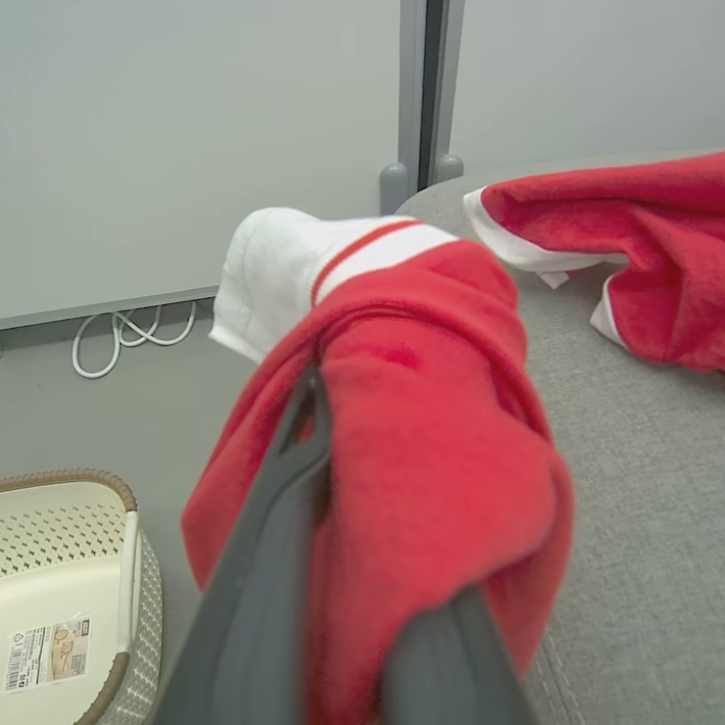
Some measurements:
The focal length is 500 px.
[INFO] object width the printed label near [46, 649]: 5.3 centimeters
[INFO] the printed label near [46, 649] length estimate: 8.1 centimeters
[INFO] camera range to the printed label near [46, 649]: 48.5 centimeters
